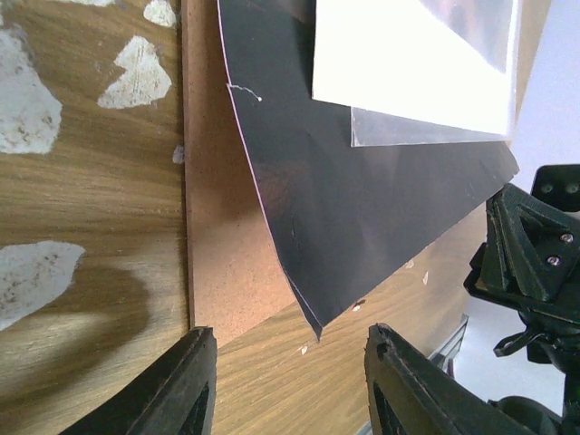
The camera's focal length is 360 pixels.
Operator: In this picture, how far from the camera is the surface at 186,359? [centimetres] Answer in JSON.
Robot: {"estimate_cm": 7.6}
Operator: Given the surface at 547,259 and the surface at 191,418, return the one farther from the camera. Answer in JSON.
Robot: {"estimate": "surface at 547,259"}
Operator: For the surface at 189,294 and the surface at 391,290, whose distance to the camera is larger? Answer in JSON.
Robot: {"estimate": "surface at 391,290"}
Operator: Camera distance of the surface at 276,386? [centimetres] Answer in JSON.
Robot: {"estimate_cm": 16.2}
Operator: Please report the distance between the lens and the surface at 408,297. [centimetres] Answer in JSON.
Robot: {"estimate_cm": 30.4}
